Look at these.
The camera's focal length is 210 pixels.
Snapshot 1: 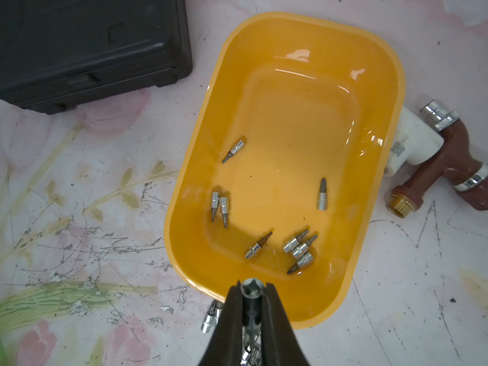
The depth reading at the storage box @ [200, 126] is 7.4 in.
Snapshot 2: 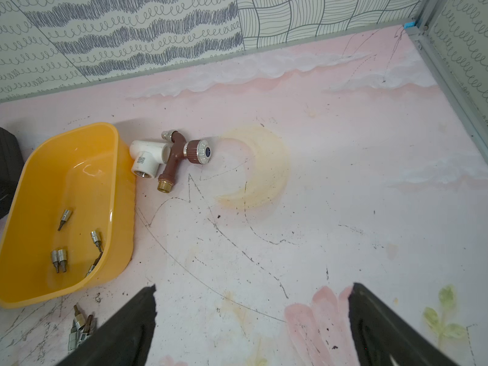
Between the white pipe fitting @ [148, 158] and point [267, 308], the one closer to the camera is point [267, 308].
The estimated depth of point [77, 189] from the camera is 15.1 in.
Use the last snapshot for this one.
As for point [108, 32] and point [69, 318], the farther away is point [108, 32].
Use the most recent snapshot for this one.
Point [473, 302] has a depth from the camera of 8.9 in.
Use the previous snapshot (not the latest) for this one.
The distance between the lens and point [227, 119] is 9.4 in.
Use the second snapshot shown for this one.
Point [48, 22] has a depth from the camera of 16.5 in.
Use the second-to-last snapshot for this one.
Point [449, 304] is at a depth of 8.0 in.
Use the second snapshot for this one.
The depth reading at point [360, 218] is 11.1 in.
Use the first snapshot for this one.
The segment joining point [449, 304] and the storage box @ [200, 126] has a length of 11.7 in.
